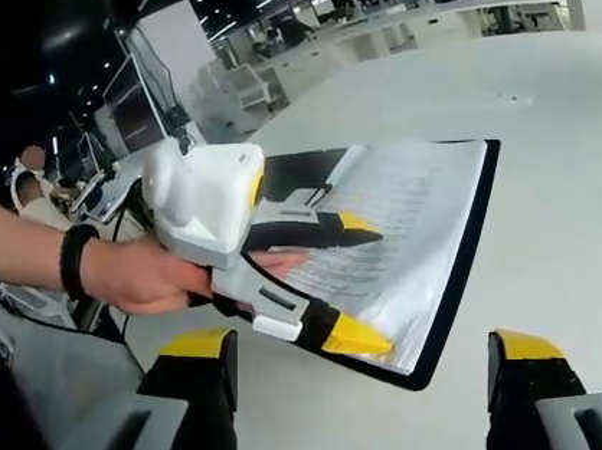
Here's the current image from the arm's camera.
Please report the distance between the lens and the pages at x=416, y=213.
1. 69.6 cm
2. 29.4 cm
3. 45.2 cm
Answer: 2
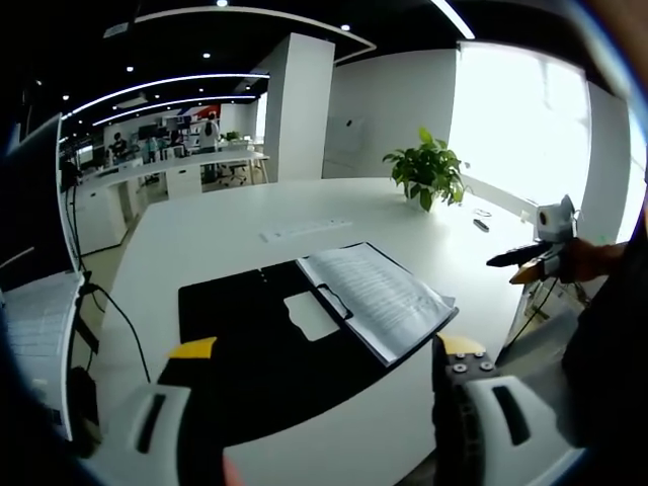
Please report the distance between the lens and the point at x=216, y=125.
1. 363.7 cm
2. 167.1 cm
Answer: 1
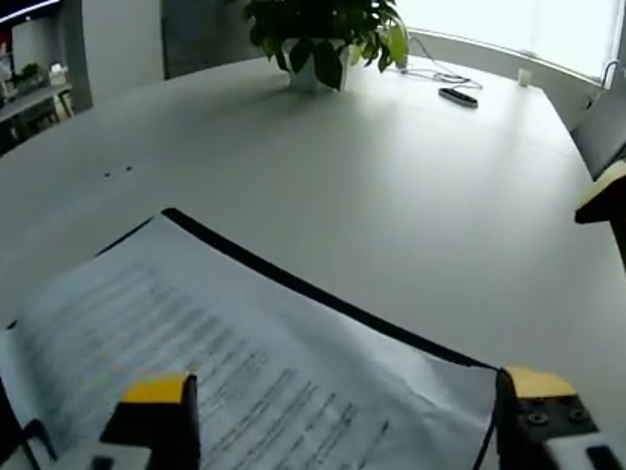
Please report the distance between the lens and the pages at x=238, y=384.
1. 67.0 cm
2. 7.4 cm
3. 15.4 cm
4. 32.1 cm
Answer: 3
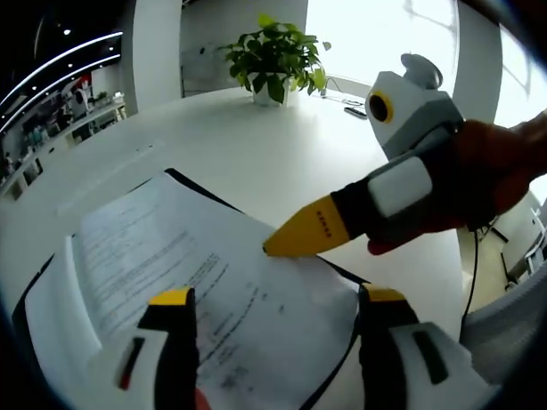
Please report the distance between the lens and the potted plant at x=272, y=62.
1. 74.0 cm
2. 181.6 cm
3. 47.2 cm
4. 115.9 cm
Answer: 3
